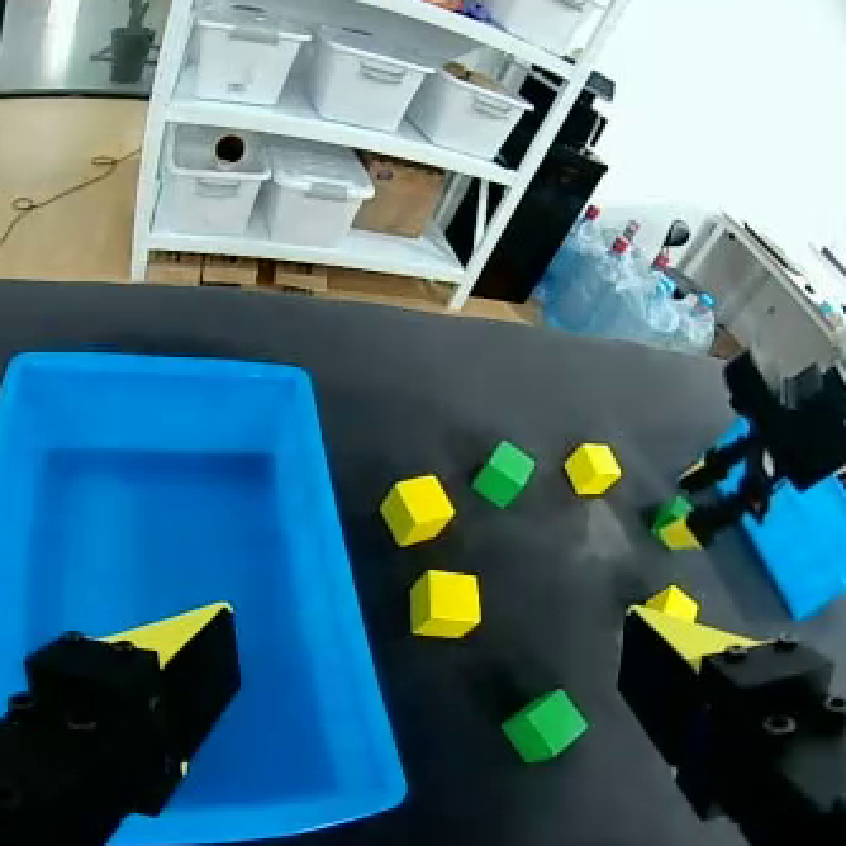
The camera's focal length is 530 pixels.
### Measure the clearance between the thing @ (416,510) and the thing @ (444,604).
2.9 cm.

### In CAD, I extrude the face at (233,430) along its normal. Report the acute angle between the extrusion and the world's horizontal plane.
1 deg.

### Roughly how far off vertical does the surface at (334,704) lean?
5 deg.

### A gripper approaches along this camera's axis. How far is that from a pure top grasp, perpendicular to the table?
48 deg.

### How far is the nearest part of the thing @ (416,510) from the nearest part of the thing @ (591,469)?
13.9 cm.

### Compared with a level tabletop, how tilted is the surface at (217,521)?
1 deg.

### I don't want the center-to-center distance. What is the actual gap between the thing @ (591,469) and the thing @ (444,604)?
15.8 cm.

